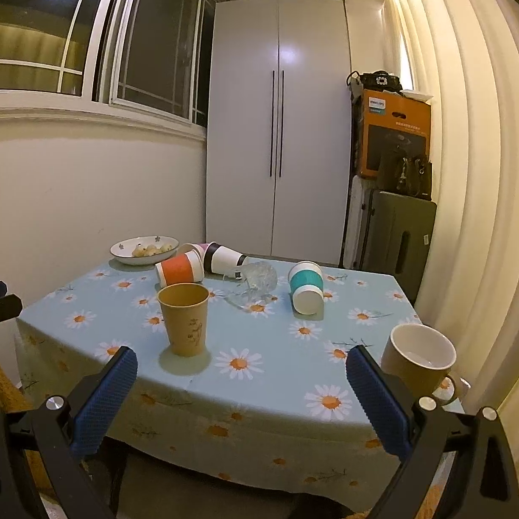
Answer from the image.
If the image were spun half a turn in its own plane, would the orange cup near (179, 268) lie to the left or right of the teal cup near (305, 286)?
right
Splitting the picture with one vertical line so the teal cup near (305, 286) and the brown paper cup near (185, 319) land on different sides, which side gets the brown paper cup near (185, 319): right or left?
left
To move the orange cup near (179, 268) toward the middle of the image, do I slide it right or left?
right
